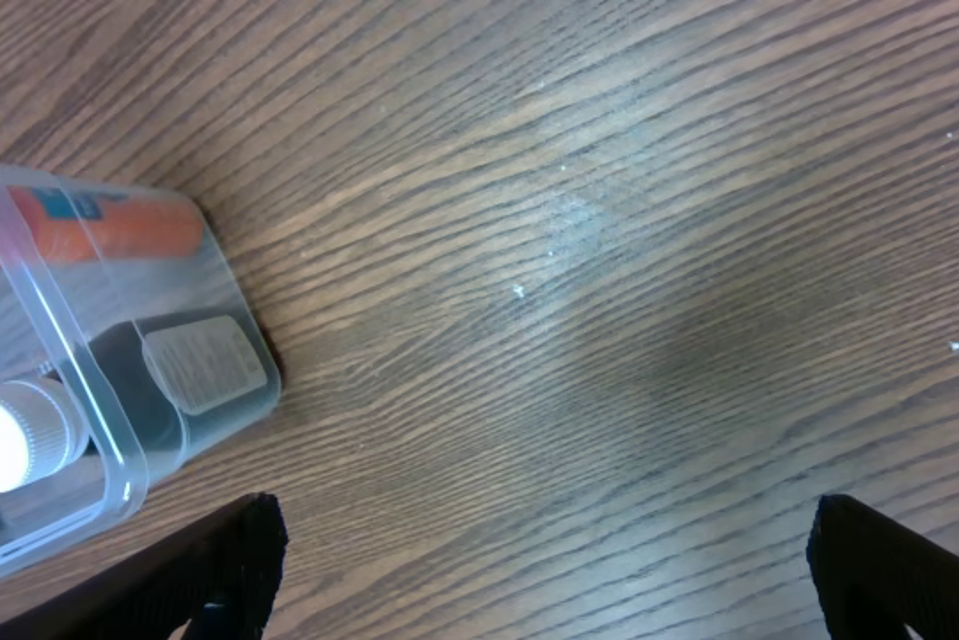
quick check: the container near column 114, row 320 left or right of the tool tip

left

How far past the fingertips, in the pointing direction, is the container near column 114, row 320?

~0.104 meters

